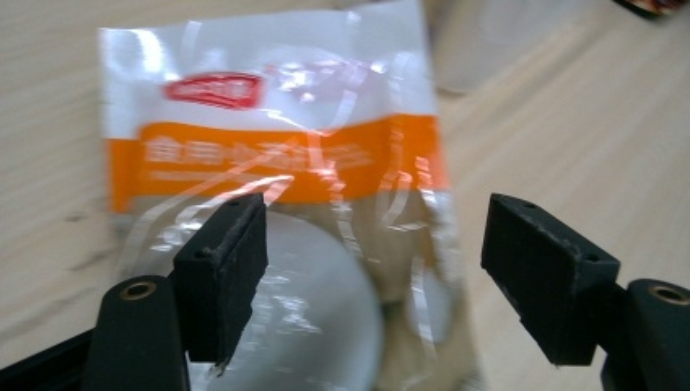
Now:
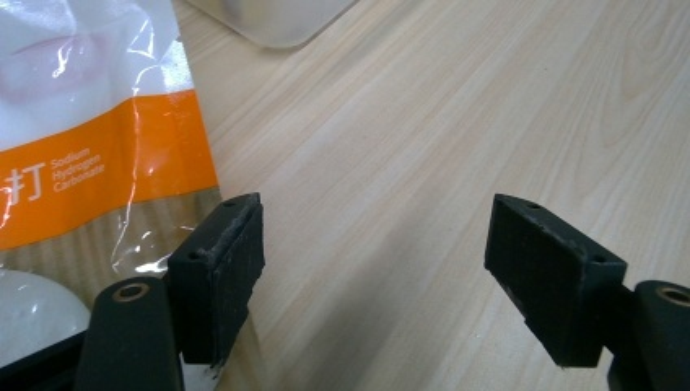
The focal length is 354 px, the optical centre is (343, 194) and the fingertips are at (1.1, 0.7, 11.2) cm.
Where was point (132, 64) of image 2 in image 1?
[398, 90]
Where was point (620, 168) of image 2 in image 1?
out of view
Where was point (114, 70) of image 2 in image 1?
[382, 93]
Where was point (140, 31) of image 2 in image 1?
[402, 67]
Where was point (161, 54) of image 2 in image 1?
[417, 87]
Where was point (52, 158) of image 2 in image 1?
[327, 146]
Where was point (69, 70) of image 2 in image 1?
[344, 87]
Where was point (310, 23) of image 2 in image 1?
[471, 75]
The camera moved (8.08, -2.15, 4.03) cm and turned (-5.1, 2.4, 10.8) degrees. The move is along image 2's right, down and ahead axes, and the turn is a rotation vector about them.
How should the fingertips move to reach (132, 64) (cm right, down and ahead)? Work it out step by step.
Match in image 1: (398, 90)
Lens distortion: small
Corrected for the turn = (398, 90) rotated by (5.1, -2.4, -10.8) degrees = (361, 48)
Parallax in x = 361 − 132 = 229 px
Pixels from centre = 361 − 343 = 18 px
Depth = (focal length × move right − pixels from centre × move ahead) / parallax = (354 × 8.08 − 18 × 4.03) / 229 = (2860.32 − 72.54) / 229 = 2787.78 / 229 = 12.2 cm
Right of the camera = (x − centre x) × depth / focal length = (132 − 343) × 12.2 / 354 = -7.3 cm
Down from the camera = (y − centre y) × depth / focal length = (64 − 194) × 12.2 / 354 = -4.5 cm
Offset = (right, down, depth) − fingertips = (-7.3, -4.5, 12.2) − (1.1, 0.7, 11.2) = (-8.4, -5.2, 1.0) cm
Would the fingertips close on that exact spot? no
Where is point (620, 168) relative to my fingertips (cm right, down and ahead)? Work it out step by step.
Match in image 1: out of view, so can't triangulate
Depth by eye ≈ 17.7 cm
Right of the camera ≈ 14.1 cm
Down from the camera ≈ -1.3 cm
Offset = (right, down, depth) − fingertips = (14.1, -1.3, 17.7) − (1.1, 0.7, 11.2) = (13.0, -2.0, 6.5) cm
Would the fingertips close on that exact spot? no
